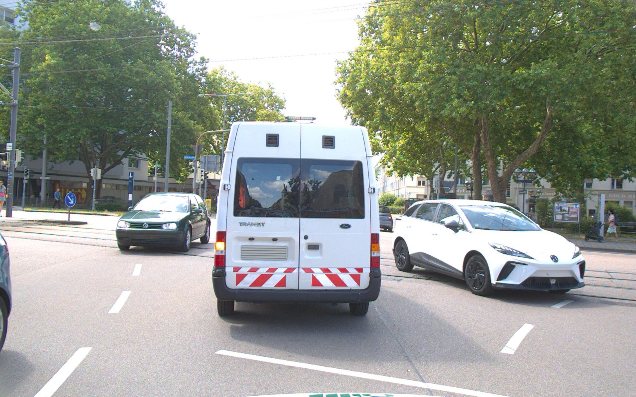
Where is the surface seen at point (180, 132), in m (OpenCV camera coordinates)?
(-13.13, -5.51, 49.07)

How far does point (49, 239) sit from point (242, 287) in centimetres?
1240

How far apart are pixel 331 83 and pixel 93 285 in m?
26.9

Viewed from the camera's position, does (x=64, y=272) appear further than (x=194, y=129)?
No

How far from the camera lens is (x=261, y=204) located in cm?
813

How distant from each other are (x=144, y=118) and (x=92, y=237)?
32.8 metres

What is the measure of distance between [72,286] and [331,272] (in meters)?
4.99

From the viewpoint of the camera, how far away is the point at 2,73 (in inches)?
1930

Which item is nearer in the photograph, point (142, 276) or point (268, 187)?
point (268, 187)

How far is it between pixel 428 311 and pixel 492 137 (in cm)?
3580

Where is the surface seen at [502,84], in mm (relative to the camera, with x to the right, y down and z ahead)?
(11333, -6689, 33753)

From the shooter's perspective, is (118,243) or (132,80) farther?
(132,80)

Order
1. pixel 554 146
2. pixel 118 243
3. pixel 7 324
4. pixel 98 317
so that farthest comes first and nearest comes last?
pixel 554 146, pixel 118 243, pixel 98 317, pixel 7 324

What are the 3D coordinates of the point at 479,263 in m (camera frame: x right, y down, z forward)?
(2.57, 1.06, 8.81)

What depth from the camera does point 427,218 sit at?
450 inches

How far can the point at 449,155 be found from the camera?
60723 mm

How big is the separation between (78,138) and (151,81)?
775cm

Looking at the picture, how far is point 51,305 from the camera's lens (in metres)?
7.19

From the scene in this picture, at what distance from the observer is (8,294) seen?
487 centimetres

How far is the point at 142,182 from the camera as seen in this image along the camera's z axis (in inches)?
3085

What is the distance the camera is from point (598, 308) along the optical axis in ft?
26.0

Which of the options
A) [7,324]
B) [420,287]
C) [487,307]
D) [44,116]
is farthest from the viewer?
[44,116]

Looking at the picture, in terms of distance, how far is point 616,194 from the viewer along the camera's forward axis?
246 ft
